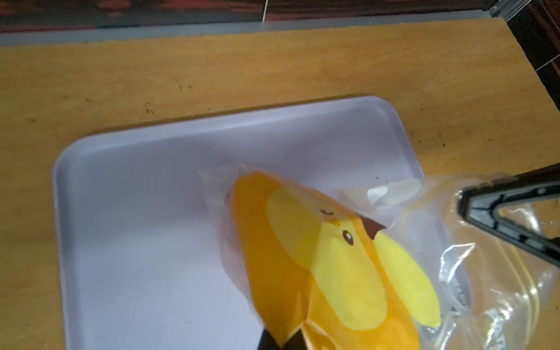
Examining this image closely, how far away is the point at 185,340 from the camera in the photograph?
0.672ft

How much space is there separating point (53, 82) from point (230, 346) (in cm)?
30.2

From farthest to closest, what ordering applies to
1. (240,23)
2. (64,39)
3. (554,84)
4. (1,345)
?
(554,84), (240,23), (64,39), (1,345)

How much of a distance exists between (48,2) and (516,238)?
440 mm

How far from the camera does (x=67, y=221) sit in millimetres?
212

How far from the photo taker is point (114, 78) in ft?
0.902

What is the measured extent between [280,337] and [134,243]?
19.5cm

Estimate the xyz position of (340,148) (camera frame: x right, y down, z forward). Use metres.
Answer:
(0.074, -0.029, 0.308)

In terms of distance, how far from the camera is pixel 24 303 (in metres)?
0.190

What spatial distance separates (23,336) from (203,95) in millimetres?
256

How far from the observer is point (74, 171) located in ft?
0.743

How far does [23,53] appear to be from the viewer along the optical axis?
262mm

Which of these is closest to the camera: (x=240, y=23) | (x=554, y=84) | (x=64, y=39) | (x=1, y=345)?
(x=1, y=345)

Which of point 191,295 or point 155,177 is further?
point 155,177

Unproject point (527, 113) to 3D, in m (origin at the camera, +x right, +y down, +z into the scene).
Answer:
(0.414, -0.095, 0.427)

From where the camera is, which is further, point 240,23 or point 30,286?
point 240,23

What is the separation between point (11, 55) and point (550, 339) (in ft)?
2.223

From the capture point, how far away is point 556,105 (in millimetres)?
484

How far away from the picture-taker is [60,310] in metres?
0.194

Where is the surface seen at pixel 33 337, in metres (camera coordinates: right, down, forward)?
(-0.192, 0.119, 0.185)

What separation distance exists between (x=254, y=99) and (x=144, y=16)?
16.9cm

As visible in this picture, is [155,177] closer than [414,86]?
Yes

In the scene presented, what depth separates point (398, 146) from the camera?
0.329 meters
